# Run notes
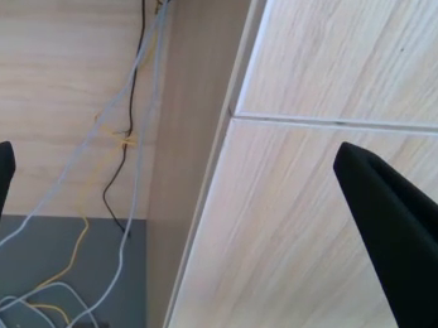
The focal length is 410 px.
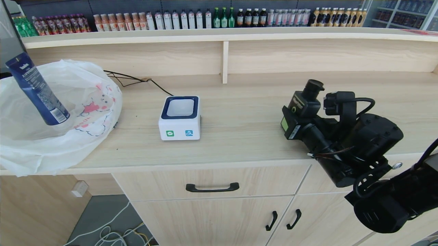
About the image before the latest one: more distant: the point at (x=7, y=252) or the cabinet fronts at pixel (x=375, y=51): The point at (x=7, y=252).
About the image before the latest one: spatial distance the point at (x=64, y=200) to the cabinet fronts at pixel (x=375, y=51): 97.0 centimeters.
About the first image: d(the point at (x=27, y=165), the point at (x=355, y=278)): 80.6 centimeters.
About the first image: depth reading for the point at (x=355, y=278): 55.0 centimeters.
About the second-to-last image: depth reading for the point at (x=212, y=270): 51.6 centimeters.
